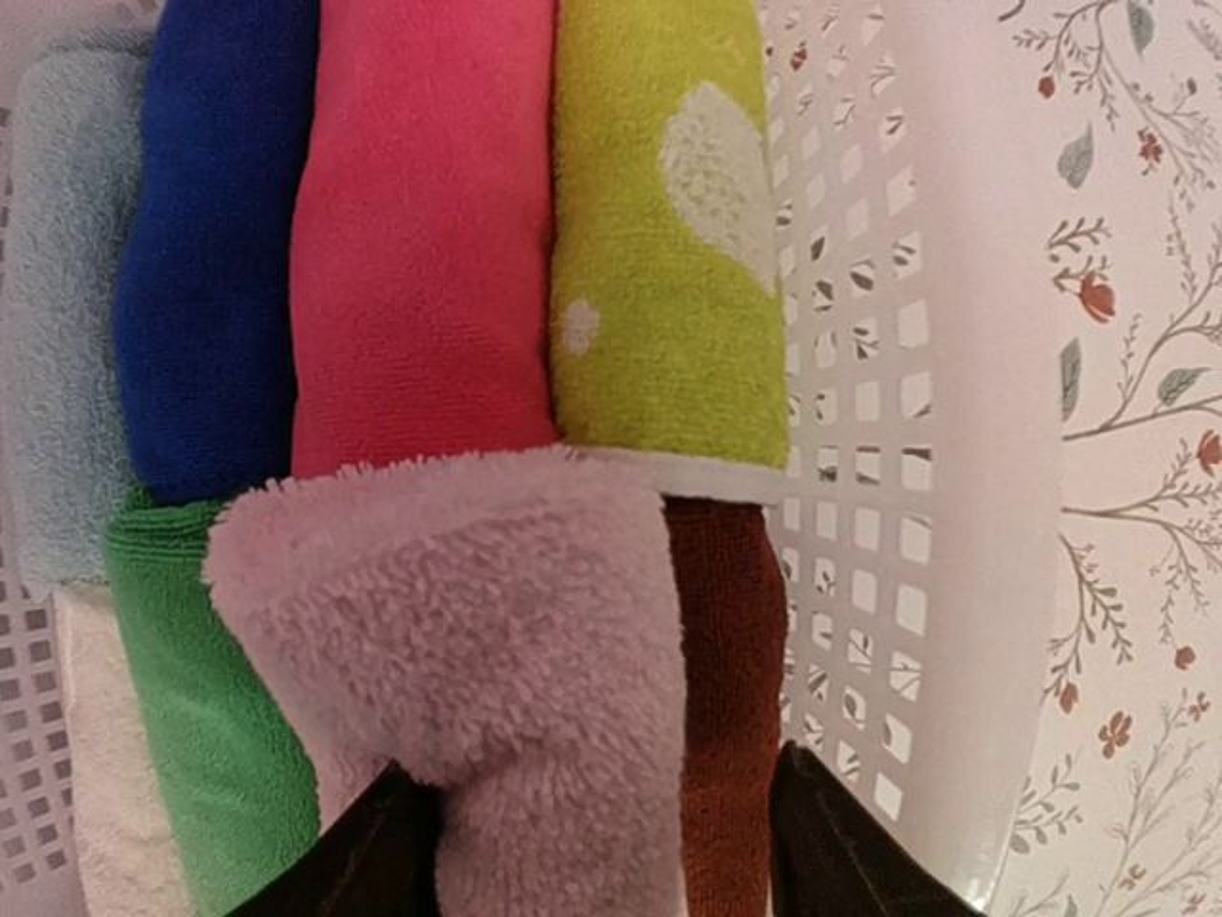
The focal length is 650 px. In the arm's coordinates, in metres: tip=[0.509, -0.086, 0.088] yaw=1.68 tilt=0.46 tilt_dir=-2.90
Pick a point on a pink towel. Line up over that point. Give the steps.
Pink towel: pixel (422, 234)
Where the gripper would land: (607, 779)
Error right in the picture ≈ -0.034 m
Error up in the picture ≈ 0.092 m
Picture right, in the arm's axes = (cos(yaw), sin(yaw)) = (cos(1.68), sin(1.68)) = (-0.109, 0.994)
Picture up, in the arm's axes = (-sin(yaw), cos(yaw)) = (-0.994, -0.109)
Move = error right * picture right + error up * picture up = -0.034 * (-0.109, 0.994) + 0.092 * (-0.994, -0.109) = (-0.088, -0.044) m
Target = tip + move = (0.509, -0.086) + (-0.088, -0.044) = (0.421, -0.130) m
Distance to move = sqrt((-0.088)^2 + (-0.044)^2) = 0.098 m
Lined up before the move (within 0.02 m)? 0.098 >= 0.02, so no
